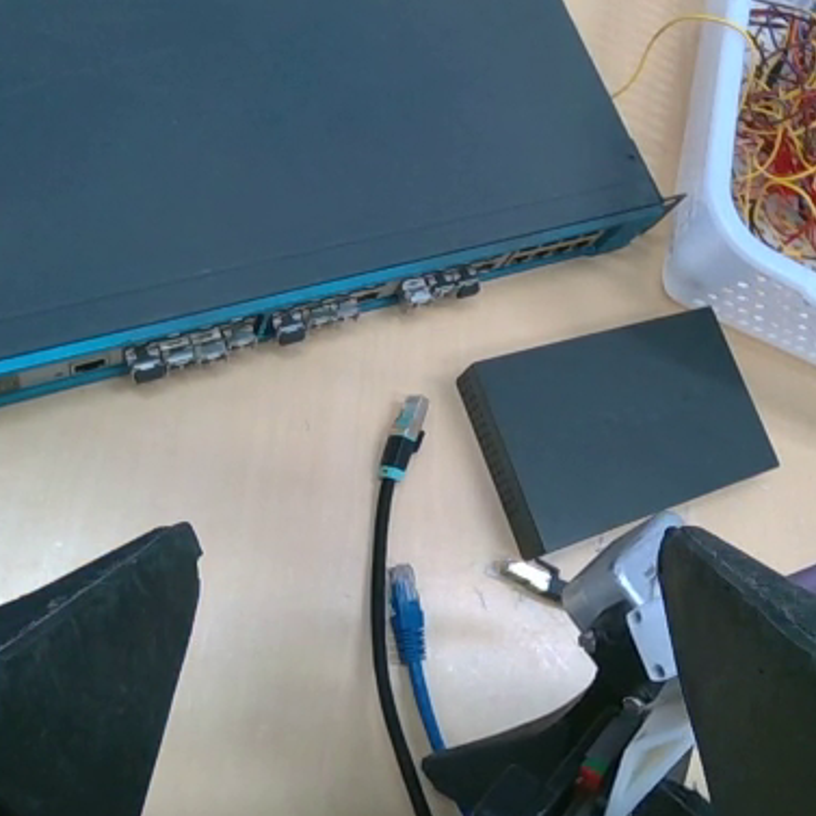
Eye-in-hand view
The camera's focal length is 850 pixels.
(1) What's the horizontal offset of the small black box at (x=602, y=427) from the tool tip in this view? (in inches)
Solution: right by 3.0
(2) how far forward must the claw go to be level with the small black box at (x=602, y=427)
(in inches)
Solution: 7.7
